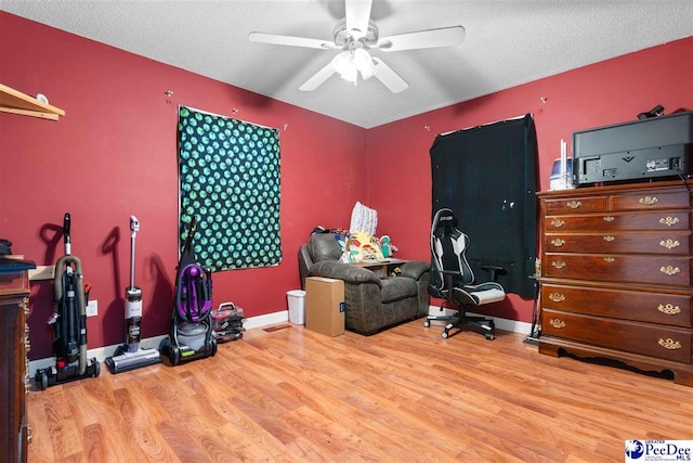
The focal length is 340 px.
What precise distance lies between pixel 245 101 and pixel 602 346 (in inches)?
153

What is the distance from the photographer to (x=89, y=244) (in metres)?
2.64

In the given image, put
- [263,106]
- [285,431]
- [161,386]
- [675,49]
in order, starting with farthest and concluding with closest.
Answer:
[263,106] > [675,49] > [161,386] > [285,431]

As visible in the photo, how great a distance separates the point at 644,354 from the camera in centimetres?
238

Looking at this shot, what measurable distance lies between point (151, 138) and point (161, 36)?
0.82 metres

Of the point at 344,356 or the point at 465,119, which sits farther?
the point at 465,119

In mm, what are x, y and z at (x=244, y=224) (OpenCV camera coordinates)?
(-1069, -68, 3518)

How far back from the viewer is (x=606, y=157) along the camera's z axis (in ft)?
8.48

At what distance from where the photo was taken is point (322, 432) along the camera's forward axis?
1756 millimetres

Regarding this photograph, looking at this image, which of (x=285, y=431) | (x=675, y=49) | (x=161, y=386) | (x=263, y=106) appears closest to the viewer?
(x=285, y=431)

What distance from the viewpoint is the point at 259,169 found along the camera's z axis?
12.0ft

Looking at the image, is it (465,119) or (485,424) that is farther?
(465,119)

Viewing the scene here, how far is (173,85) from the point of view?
3.08m

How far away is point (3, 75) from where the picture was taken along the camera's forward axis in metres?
2.32

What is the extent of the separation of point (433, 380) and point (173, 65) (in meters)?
3.44

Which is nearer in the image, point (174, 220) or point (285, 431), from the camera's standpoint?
point (285, 431)

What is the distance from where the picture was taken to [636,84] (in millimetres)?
2854

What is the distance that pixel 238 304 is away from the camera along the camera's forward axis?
3.51 m

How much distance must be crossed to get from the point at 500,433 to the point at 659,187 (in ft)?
6.65

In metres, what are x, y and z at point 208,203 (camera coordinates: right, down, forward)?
(-1.34, -0.27, 3.26)

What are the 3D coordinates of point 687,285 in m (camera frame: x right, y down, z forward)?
(2.29, 0.36, 2.27)

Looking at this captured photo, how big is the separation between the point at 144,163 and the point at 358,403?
2.61 meters

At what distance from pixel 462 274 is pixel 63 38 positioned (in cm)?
391
